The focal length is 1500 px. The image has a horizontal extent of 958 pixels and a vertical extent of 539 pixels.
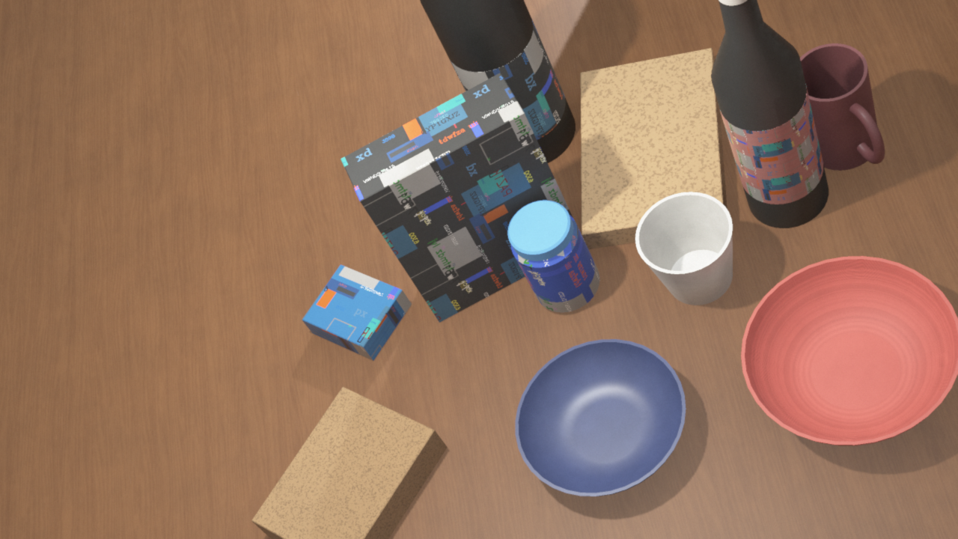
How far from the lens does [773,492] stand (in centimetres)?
126.1

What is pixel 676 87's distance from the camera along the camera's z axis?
1496mm

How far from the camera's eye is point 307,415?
145.6 cm

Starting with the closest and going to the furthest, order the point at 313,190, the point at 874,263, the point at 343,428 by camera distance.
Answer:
the point at 874,263, the point at 343,428, the point at 313,190

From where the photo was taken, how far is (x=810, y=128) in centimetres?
131.0

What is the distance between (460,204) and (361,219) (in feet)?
0.79

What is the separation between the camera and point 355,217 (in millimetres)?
1574

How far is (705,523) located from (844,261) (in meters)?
0.26

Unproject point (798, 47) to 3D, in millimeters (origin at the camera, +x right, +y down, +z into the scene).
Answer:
(321, -223, 1510)

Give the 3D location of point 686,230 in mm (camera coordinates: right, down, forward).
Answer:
(193, -36, 1394)

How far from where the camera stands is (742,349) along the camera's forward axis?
4.241ft

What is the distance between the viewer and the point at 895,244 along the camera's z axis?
1353 mm

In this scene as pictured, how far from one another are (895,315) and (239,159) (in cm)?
74.8

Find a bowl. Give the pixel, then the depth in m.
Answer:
(600, 418), 1.347 m

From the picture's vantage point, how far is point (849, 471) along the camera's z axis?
4.101ft

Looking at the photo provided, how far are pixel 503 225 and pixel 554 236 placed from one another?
69mm

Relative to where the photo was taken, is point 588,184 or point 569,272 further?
point 588,184

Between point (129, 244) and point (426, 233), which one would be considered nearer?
point (426, 233)
